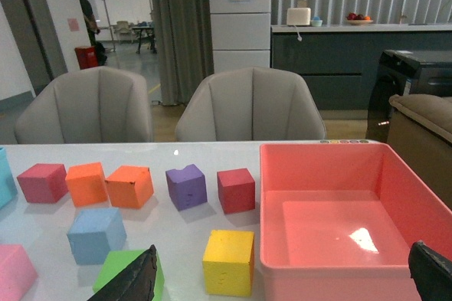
### Which way is the blue block at [96, 235] from the fingertips, left or right, and how far?
8.8 inches left

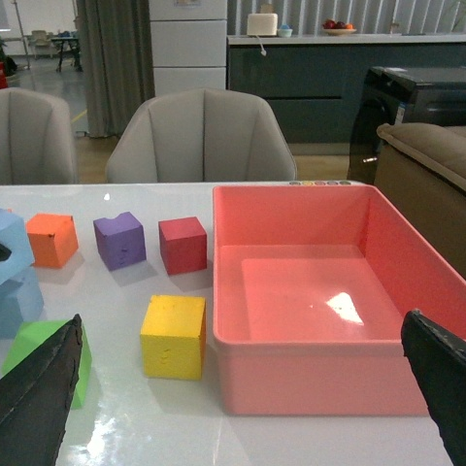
### Which way is the held block at [8, 241] from the fingertips, left or right, and how far?
8.2 inches left

